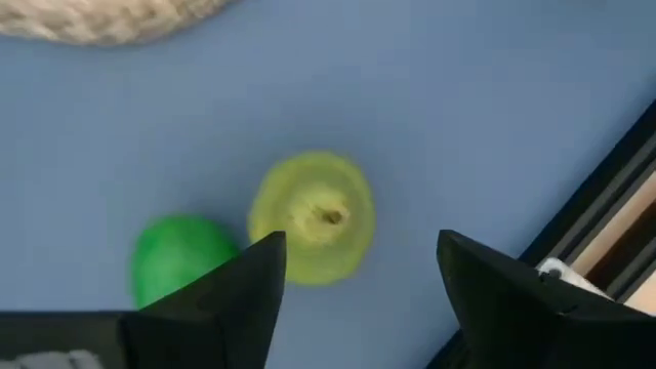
Query: How far is the point at (x=373, y=68) from where the picture was taken?
A) 10.8 centimetres B) 41.8 centimetres C) 82.3 centimetres D) 21.3 centimetres
Result: D)
Query: Is the lime at (x=180, y=255) or the pear at (x=312, y=217) the nearer one?
A) the pear B) the lime
Result: B)
Query: Work out how far the pear at (x=312, y=217) is from the lime at (x=180, y=255).
A) 5.2 centimetres B) 8.0 centimetres C) 12.4 centimetres D) 19.0 centimetres
Result: B)
Query: Find the depth of the point at (x=365, y=263).
A) 46.7 centimetres B) 23.8 centimetres
Result: B)
Query: Depth of the point at (x=388, y=127) from the viewer?
A) 22.0 centimetres B) 102.2 centimetres C) 47.5 centimetres D) 220.2 centimetres
Result: A)
Query: What depth would a depth sensor at the camera report for the point at (x=82, y=232)?
A) 22.6 centimetres B) 46.2 centimetres
Result: A)
Query: Depth estimate for the point at (x=418, y=163), please.
A) 10.9 centimetres B) 2.6 centimetres C) 22.6 centimetres D) 5.3 centimetres
Result: C)
